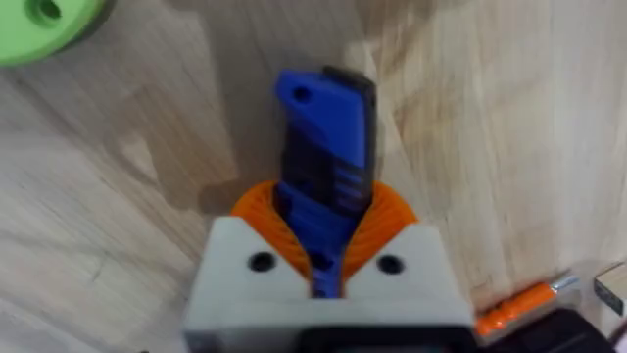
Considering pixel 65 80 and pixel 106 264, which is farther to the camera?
pixel 106 264

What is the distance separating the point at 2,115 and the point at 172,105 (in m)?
0.065

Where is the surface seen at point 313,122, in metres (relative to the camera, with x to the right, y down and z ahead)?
(-0.002, -0.022, 0.163)

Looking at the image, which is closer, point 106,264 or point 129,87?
point 129,87

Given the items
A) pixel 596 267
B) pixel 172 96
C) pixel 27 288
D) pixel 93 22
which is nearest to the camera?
pixel 93 22

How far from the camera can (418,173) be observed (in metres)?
0.214

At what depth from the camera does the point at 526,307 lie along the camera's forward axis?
306 mm

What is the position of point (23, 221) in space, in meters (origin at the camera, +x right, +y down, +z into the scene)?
(-0.140, 0.024, 0.170)

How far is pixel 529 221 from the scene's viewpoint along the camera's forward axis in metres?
0.265

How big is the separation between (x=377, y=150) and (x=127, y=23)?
0.131 metres

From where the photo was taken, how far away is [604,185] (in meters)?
0.265

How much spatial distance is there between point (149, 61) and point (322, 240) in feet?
0.358

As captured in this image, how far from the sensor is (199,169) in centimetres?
17.9

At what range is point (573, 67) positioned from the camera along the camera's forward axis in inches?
7.97

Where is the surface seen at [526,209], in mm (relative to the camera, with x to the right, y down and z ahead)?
(150, 27, 257)

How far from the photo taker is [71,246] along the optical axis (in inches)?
7.21

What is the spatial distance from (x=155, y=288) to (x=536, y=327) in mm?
338

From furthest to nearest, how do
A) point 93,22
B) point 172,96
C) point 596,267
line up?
point 596,267, point 172,96, point 93,22

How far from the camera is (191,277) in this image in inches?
8.40

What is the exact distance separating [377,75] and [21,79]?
0.495 ft

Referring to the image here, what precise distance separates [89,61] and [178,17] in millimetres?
40

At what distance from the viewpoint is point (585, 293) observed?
0.343m

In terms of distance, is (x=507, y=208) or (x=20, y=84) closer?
(x=20, y=84)
